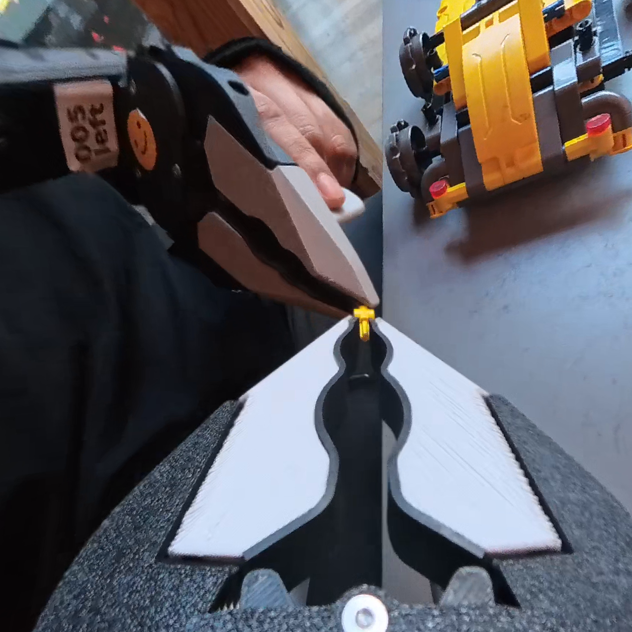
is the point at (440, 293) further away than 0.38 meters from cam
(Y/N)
N
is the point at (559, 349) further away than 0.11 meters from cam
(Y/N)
Y
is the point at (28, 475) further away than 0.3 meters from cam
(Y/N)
N
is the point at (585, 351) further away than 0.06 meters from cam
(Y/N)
Y
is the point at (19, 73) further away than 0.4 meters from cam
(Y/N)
N
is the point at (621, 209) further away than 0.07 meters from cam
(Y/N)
Y
